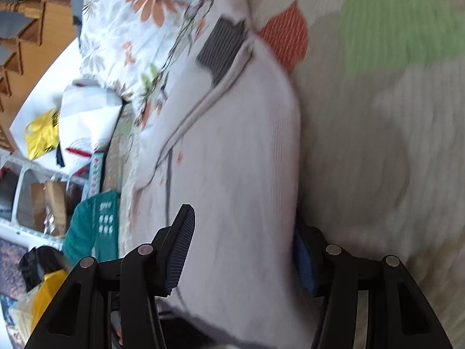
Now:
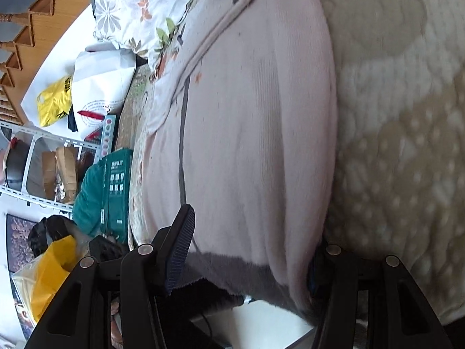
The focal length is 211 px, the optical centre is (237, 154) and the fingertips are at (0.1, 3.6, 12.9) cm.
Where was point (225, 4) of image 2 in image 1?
[205, 81]
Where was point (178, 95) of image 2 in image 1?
[163, 162]
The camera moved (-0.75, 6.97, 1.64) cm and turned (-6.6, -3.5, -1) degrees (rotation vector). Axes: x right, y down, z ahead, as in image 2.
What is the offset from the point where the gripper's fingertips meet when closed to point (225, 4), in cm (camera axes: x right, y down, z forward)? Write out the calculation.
In image 1: (205, 81)
Lens distortion: too large to triangulate
Depth: about 20.7 cm
Right of the camera: about -1.5 cm
Down from the camera: about -18.2 cm
Offset = (right, down, depth) - fingertips = (-1.5, -18.2, 20.7) - (0.1, 3.6, 12.9) = (-1.6, -21.8, 7.8) cm
Is that point where the fingertips would close? no
